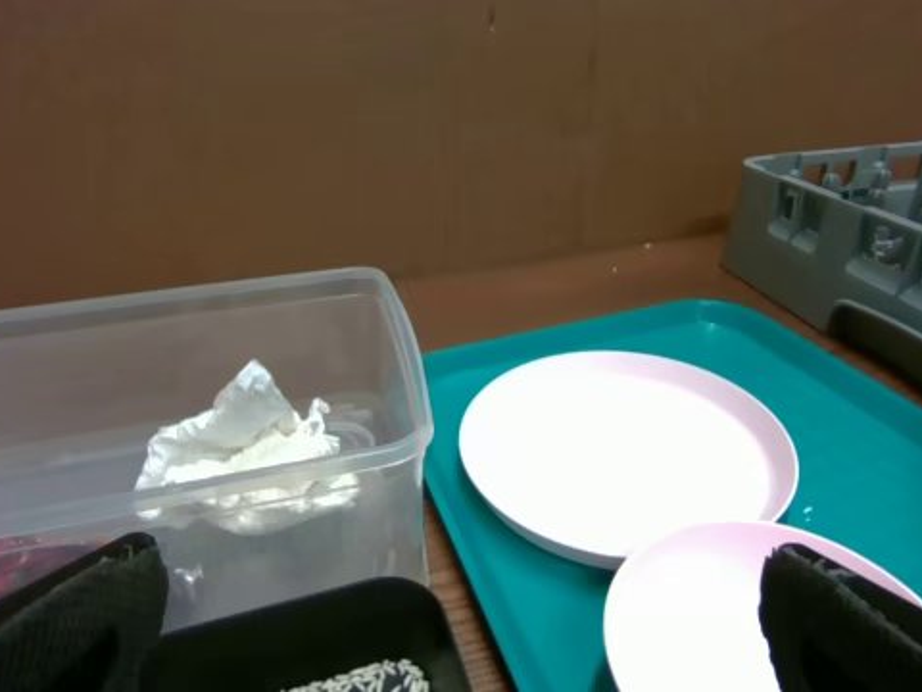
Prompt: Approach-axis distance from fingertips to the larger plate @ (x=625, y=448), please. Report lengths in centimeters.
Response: 23.7 cm.

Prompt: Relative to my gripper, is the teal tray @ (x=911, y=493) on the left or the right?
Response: Right.

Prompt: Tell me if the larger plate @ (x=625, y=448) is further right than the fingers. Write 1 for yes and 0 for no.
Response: 1

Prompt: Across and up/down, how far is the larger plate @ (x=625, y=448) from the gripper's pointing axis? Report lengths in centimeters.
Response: 9.4 cm to the right; 14.5 cm down.

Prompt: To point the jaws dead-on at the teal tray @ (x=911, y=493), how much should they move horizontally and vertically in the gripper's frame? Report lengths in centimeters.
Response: 24.1 cm to the right; 14.6 cm down.

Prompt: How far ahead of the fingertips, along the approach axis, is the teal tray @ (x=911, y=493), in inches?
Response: 7.7 in.

